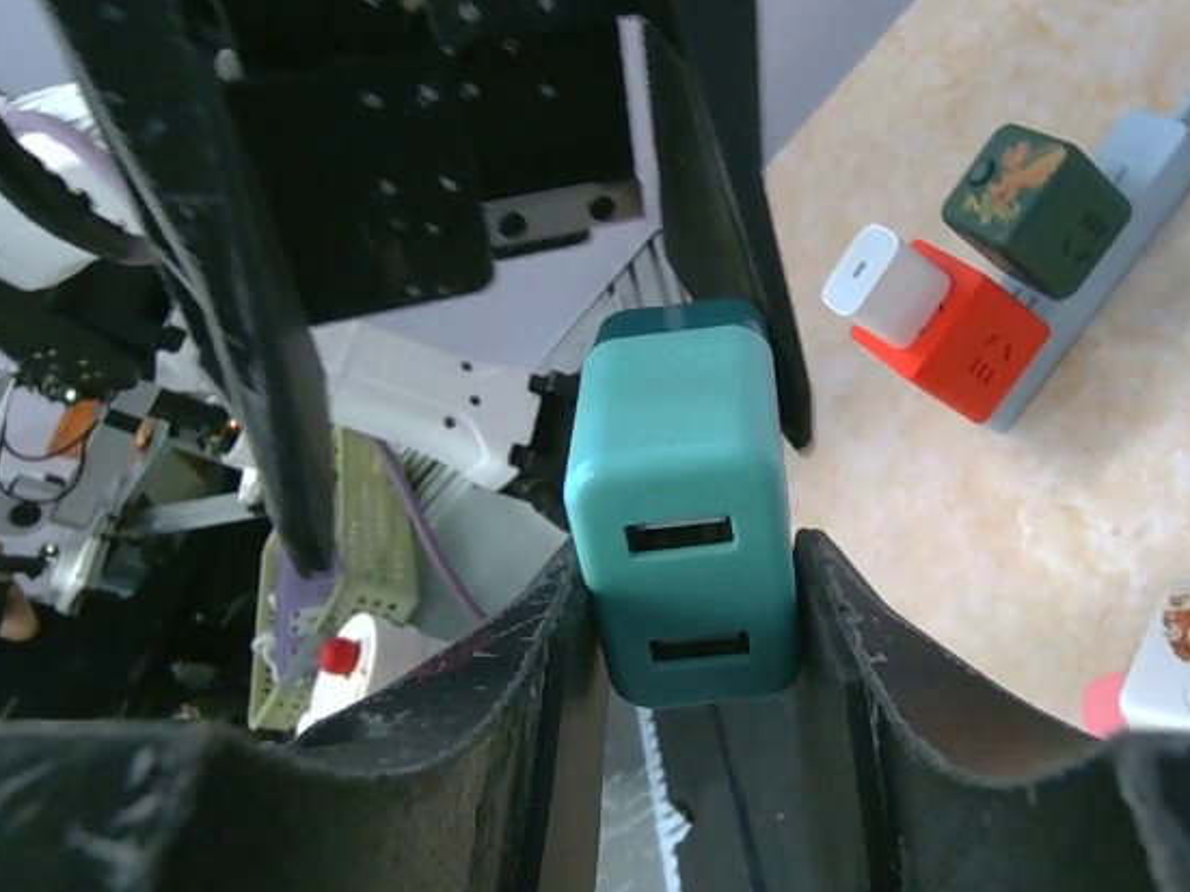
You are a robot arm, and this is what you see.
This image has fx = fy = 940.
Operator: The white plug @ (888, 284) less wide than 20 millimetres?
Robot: no
